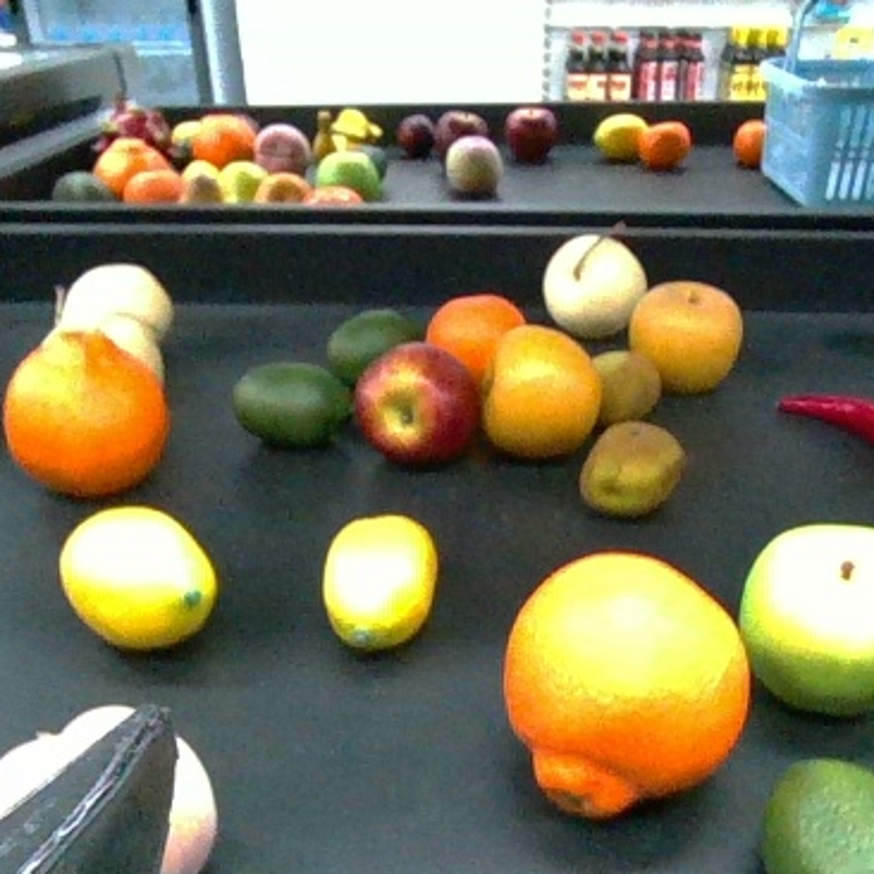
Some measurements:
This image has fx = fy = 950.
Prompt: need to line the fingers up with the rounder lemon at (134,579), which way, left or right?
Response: left

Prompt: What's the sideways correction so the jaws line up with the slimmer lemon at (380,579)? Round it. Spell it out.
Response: left: two inches

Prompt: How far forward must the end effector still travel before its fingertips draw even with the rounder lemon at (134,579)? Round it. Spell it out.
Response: twelve inches

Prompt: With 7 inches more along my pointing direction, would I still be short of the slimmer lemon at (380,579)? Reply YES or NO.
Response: YES

